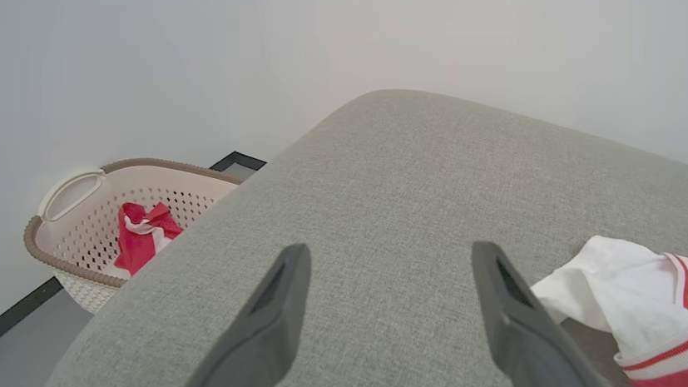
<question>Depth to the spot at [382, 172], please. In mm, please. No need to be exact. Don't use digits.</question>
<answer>three hundred fifty-one millimetres</answer>
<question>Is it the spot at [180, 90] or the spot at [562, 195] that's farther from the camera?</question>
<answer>the spot at [180, 90]</answer>
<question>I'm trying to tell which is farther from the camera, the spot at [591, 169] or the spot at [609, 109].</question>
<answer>the spot at [609, 109]</answer>
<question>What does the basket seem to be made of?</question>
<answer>The basket seems to be made of plastic.</answer>
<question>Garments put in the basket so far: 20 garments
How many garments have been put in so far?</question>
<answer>20 garments have been put in the basket so far.</answer>
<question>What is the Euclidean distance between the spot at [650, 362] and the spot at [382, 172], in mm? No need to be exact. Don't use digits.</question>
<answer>two hundred thirty millimetres</answer>
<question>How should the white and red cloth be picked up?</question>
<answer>Pinch a raised fold gently.</answer>
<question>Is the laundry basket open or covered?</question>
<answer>The basket is open at the top.</answer>
